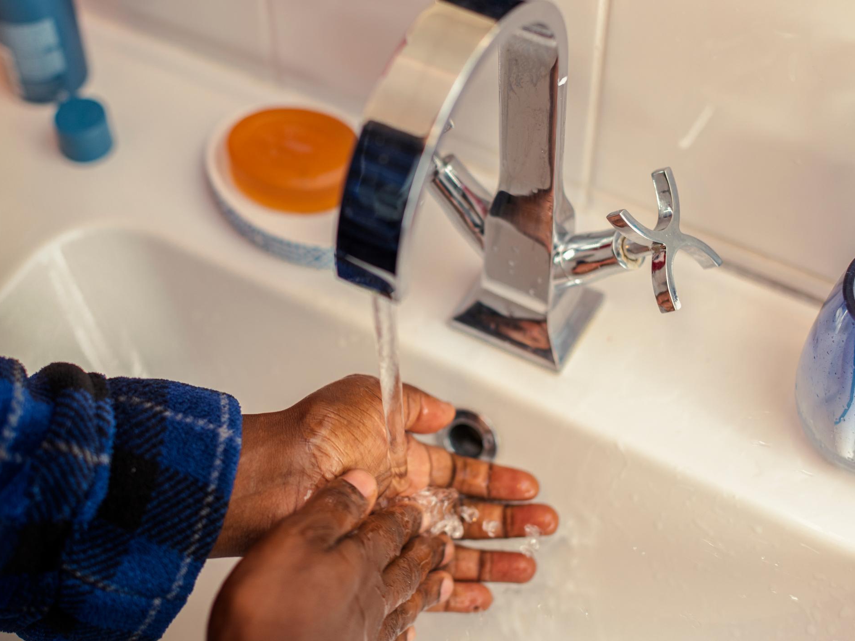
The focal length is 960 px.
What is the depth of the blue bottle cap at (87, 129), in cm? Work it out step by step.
Edges: (83, 97), (83, 162)
Actual size ≈ 4.8 cm
Apparent size = 162 − 97 = 65 px
Depth = focal length × actual size / apparent size = 960 × 4.8 / 65 = 70.9 cm
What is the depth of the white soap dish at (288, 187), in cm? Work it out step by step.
Edges: (304, 105), (305, 267)
Actual size ≈ 11.0 cm
Apparent size = √((305 − 304)² + (267 − 105)²) = 162 px
Depth = focal length × actual size / apparent size = 960 × 11.0 / 162 = 65.2 cm
